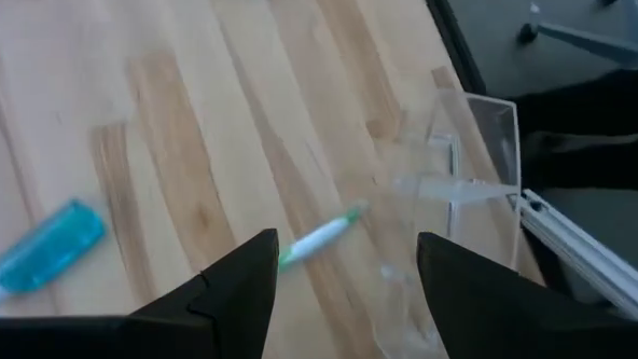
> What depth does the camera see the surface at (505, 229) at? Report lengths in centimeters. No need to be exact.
30 cm
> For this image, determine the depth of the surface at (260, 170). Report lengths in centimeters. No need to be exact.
29 cm
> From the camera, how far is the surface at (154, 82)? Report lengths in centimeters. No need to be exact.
29 cm
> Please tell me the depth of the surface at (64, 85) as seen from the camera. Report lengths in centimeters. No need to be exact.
28 cm
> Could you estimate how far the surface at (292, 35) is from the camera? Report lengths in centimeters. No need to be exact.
31 cm
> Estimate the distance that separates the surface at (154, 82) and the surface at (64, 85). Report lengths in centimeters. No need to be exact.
7 cm
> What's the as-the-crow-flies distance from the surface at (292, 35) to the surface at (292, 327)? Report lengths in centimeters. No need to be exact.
24 cm
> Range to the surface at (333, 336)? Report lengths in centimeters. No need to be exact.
27 cm
